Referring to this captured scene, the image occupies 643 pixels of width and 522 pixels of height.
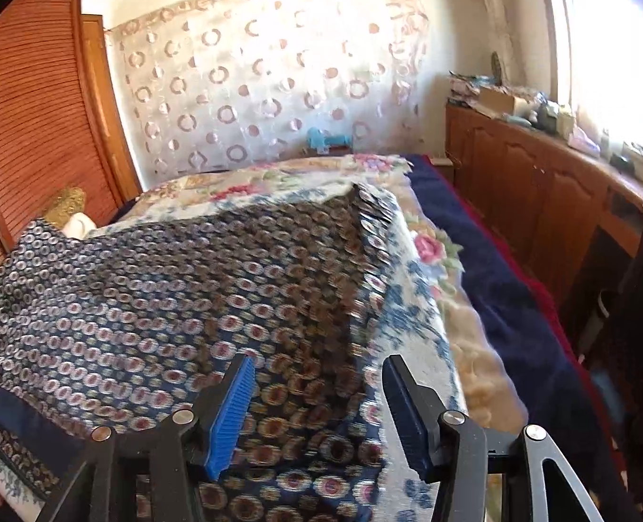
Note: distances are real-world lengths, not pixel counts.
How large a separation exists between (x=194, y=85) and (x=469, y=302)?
2.135 metres

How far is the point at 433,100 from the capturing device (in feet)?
5.909

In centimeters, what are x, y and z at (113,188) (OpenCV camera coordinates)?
(-101.7, -38.2, 116.1)

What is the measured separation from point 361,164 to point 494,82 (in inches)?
46.94

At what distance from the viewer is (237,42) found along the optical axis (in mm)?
1546

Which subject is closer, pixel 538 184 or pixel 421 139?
pixel 538 184

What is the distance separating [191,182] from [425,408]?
1.587m

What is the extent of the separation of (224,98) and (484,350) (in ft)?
6.878

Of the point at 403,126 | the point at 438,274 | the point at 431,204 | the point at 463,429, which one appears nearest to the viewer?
the point at 463,429

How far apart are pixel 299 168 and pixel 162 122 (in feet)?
4.388

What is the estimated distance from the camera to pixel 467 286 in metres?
0.652

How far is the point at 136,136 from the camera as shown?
6.104ft

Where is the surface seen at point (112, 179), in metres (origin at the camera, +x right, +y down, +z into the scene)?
(-1.024, -0.427, 1.148)

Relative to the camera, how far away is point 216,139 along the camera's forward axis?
1946 millimetres

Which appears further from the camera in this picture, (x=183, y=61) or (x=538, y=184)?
(x=183, y=61)

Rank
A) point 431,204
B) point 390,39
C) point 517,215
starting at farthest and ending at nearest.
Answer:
point 390,39
point 517,215
point 431,204

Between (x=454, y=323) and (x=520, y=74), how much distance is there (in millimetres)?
1836

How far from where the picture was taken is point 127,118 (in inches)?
69.56

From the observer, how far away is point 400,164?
1.343m

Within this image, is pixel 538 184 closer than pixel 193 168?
Yes

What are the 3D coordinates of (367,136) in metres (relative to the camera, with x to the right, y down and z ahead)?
(0.326, -0.896, 1.963)

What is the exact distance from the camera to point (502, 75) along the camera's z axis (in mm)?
1380

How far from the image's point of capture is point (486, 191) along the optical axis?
1536 millimetres
